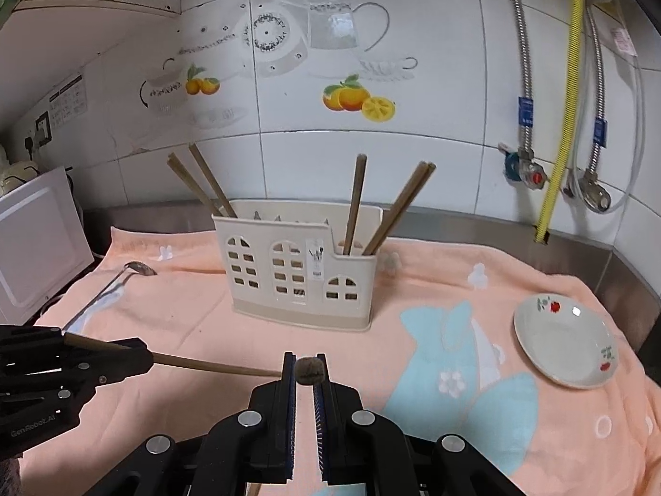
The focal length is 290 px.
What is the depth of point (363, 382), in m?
0.30
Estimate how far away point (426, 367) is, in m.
0.30
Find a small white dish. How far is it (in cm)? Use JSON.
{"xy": [551, 331], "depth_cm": 30.3}
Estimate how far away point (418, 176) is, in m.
0.20
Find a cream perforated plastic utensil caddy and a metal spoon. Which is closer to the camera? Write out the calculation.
Cream perforated plastic utensil caddy: pixel (289, 273), depth ≈ 33.6 cm
Metal spoon: pixel (135, 266), depth ≈ 46.9 cm
Compare the depths: 33.6 < 46.9
Closer to the camera: cream perforated plastic utensil caddy
